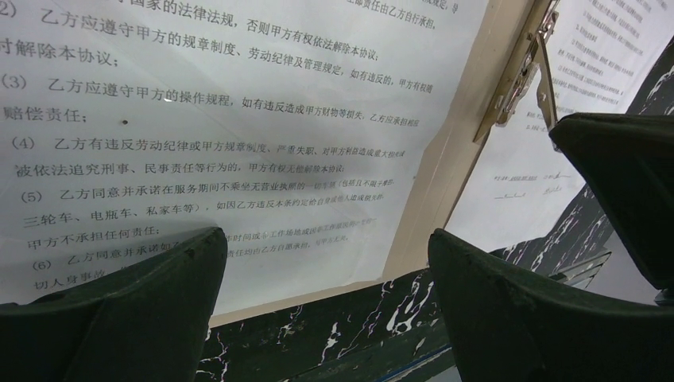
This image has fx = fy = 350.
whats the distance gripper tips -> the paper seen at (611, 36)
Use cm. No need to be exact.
26cm.
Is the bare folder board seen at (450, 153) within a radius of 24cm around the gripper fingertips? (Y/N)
Y.
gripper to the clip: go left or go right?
Right.
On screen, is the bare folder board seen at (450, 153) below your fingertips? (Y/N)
N.
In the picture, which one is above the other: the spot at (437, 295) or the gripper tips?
The gripper tips.
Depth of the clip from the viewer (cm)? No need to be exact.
19cm.
